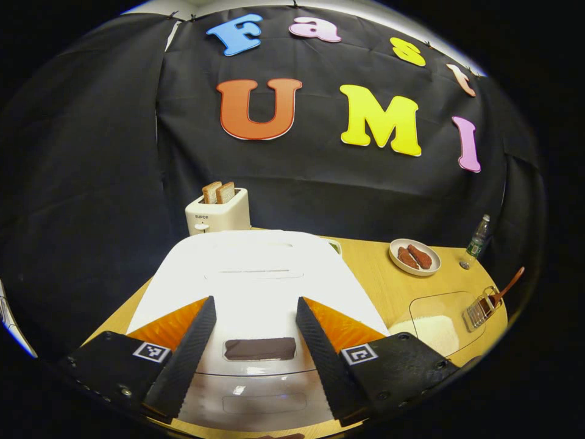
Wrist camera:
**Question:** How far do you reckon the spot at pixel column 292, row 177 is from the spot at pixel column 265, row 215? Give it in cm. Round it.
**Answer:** 21cm.

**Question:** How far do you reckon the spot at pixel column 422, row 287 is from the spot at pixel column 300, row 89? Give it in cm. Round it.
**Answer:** 82cm.

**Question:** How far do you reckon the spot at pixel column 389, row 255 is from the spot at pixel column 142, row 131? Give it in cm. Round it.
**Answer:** 96cm.

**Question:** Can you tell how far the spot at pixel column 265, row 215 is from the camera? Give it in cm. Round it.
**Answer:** 79cm.

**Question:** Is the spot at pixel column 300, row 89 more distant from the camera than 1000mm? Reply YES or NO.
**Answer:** NO.

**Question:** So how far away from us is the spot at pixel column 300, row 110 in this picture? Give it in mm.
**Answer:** 611mm.

